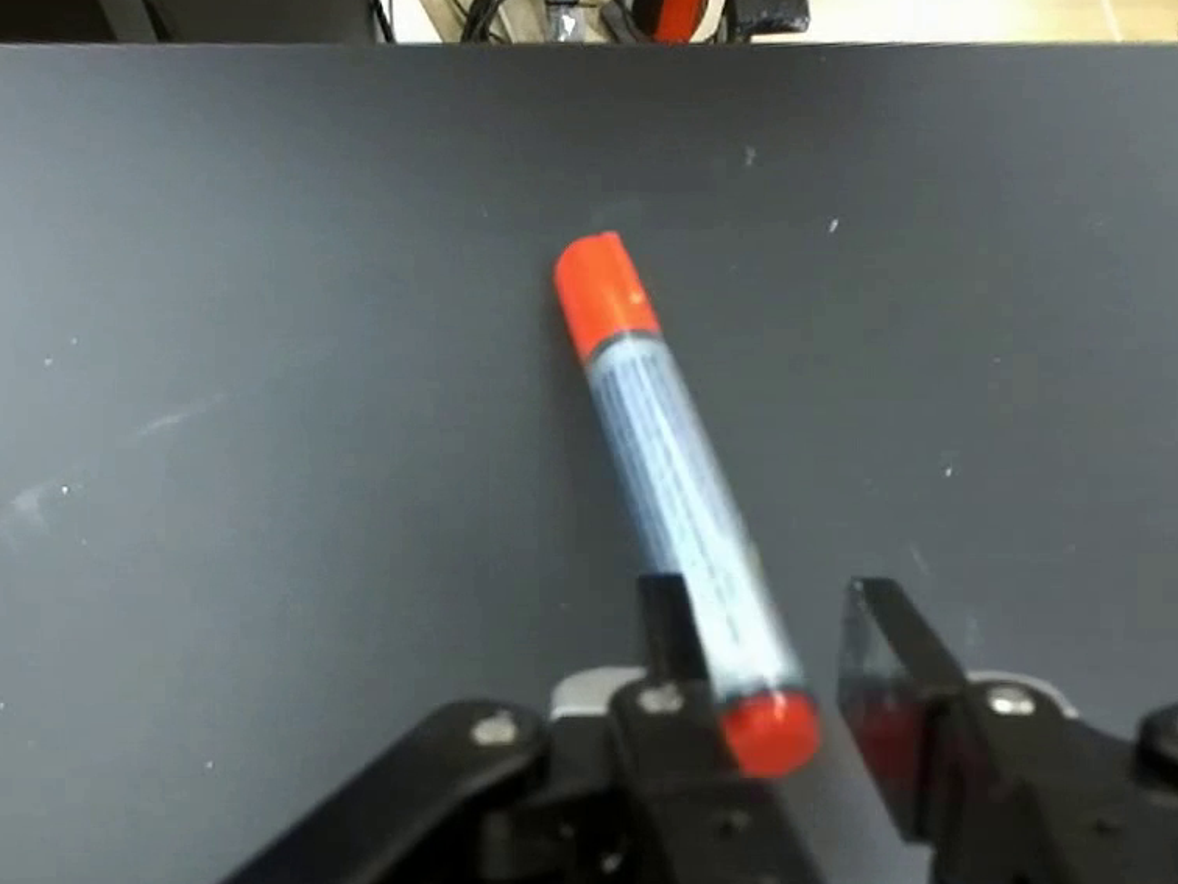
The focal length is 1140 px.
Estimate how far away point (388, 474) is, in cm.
24.4
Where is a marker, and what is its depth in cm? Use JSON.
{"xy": [684, 518], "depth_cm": 19.7}
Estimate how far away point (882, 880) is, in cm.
22.3
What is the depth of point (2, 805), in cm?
21.7
